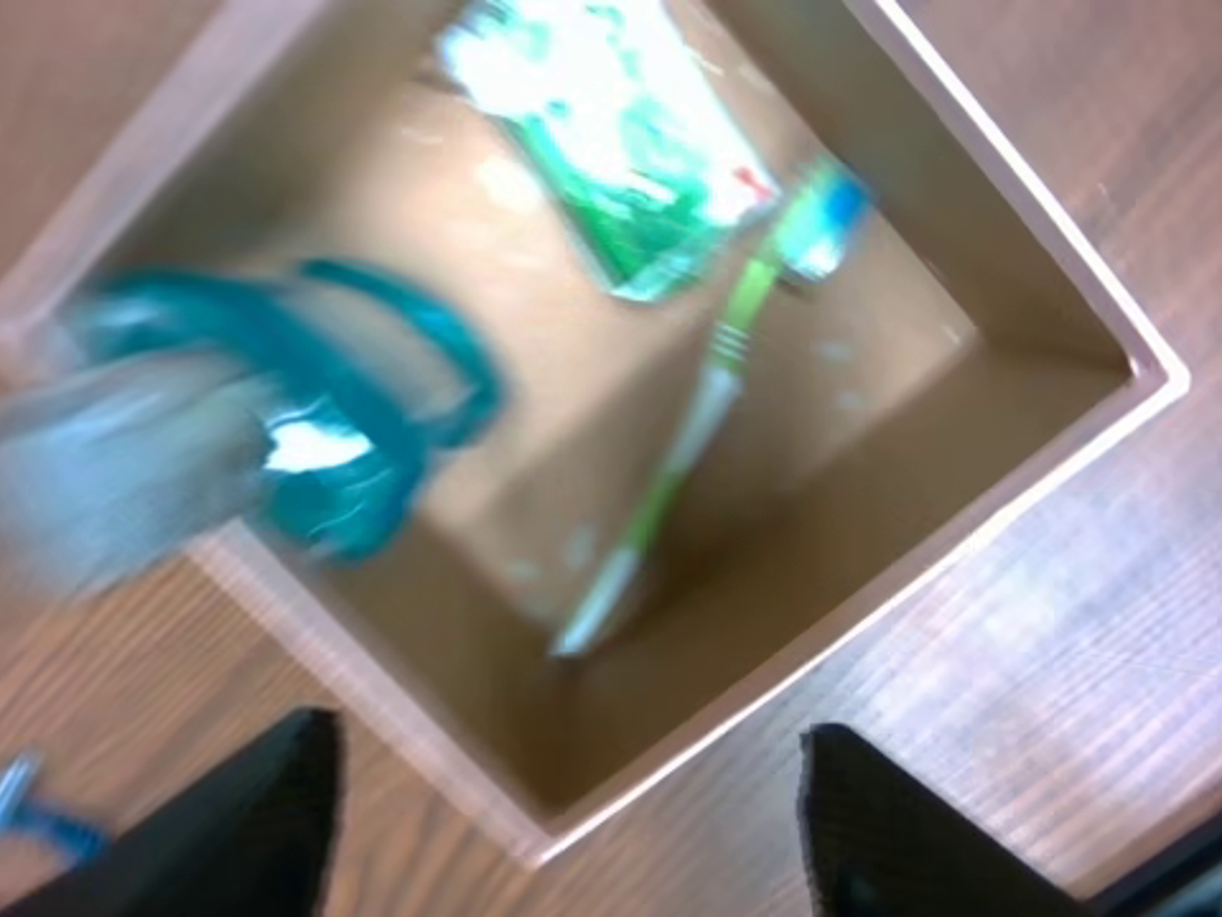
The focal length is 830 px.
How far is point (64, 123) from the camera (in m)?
0.280
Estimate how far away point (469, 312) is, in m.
0.281
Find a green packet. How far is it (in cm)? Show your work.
Location: (574, 67)
Edge pixels: (539, 175), (691, 63)
Size in pixels = sqrt((691 - 539)**2 + (175 - 63)**2) = 189 px
True size ~ 5.2 cm
Distance = focal length * true size / size in pixels = 830 * 5.2 / 189 = 22.8 cm
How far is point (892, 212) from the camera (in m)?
0.251
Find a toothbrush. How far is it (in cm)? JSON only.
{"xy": [815, 225], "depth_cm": 26.4}
